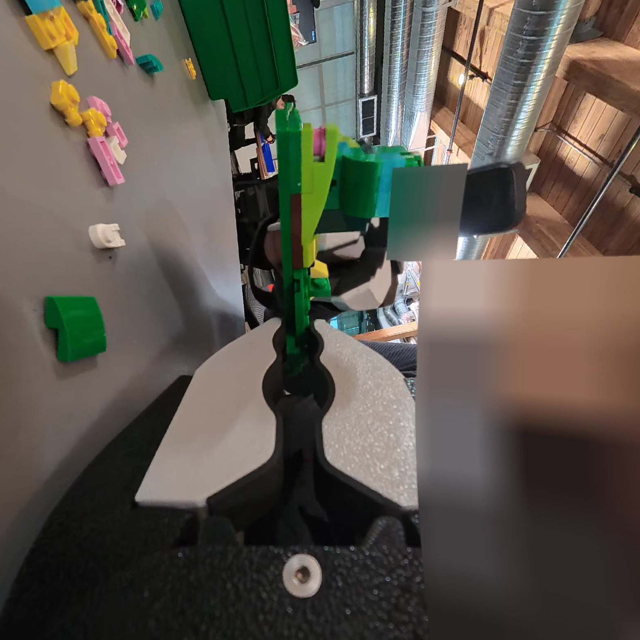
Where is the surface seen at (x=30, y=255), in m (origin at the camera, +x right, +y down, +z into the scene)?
(-0.073, -0.016, 0.080)

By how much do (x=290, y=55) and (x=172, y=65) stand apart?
23.2 centimetres

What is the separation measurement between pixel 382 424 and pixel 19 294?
91 mm

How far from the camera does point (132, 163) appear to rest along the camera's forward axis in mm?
160

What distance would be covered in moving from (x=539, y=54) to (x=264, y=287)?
10.318 feet

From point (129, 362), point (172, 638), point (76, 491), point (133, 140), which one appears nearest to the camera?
point (172, 638)

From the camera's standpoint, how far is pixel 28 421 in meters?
0.066

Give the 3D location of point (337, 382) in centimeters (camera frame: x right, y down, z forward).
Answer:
(0.5, 1.8, 9.2)

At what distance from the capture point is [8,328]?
2.69 inches

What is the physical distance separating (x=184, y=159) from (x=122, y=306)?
0.192m

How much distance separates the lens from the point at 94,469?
63 millimetres

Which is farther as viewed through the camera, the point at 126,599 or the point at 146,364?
the point at 146,364

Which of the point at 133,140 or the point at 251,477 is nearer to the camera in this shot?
the point at 251,477

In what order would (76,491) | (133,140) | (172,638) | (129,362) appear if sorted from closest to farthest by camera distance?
(172,638), (76,491), (129,362), (133,140)

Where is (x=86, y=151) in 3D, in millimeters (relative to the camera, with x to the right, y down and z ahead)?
(-85, -60, 120)

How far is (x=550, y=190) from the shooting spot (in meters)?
3.559

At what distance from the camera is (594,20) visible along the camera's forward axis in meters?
2.893

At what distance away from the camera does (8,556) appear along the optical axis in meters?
0.054

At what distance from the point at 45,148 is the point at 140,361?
72 mm

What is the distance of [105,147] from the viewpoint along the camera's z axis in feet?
0.416

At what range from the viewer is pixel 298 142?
0.091 m

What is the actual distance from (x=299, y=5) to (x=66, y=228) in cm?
591.8

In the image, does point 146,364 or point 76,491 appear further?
point 146,364
